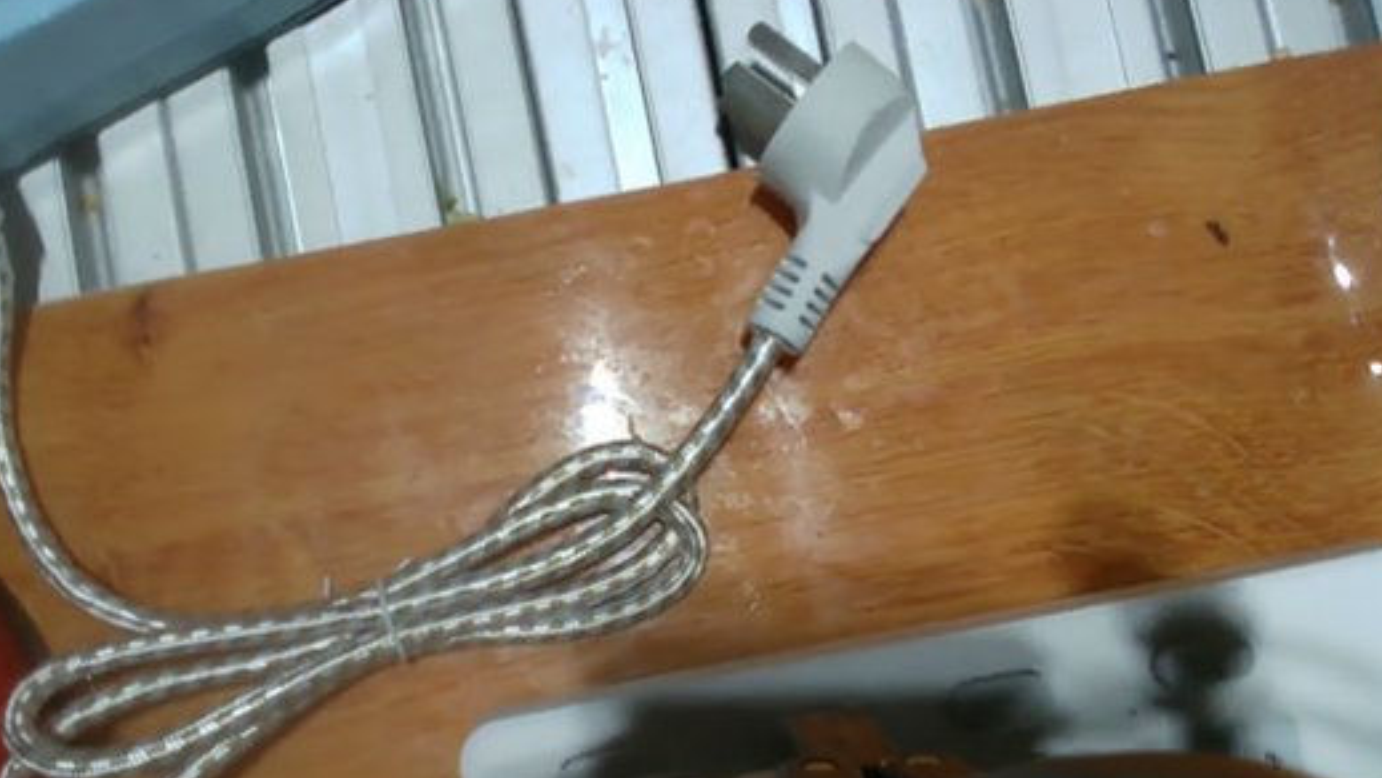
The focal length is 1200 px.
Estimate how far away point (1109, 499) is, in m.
0.286
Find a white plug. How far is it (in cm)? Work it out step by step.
Location: (821, 115)
Endpoints: (774, 189), (925, 169)
Apparent size = sqrt((925 - 774)^2 + (189 - 169)^2) = 152 px
Physical size: about 3.3 cm
Distance = focal length * physical size / apparent size = 1200 * 3.3 / 152 = 26.1 cm
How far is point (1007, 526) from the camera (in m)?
0.286
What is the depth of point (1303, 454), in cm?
28.7
